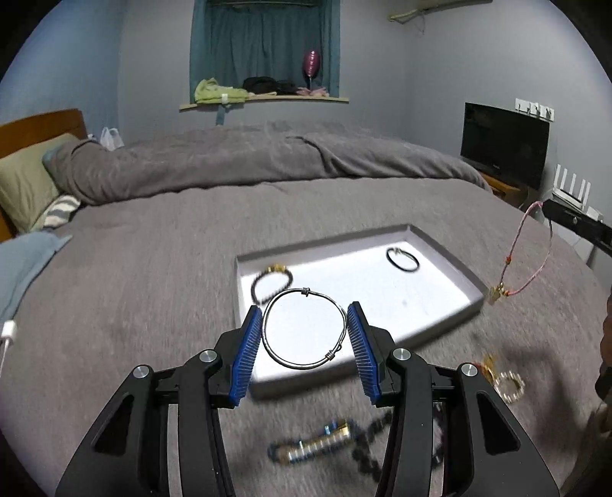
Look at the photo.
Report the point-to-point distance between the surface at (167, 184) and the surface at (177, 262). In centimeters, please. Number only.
42.5
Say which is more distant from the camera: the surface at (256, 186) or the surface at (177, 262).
surface at (256, 186)
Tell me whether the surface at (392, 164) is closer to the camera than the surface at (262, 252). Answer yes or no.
No
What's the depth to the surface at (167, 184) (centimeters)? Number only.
62.7
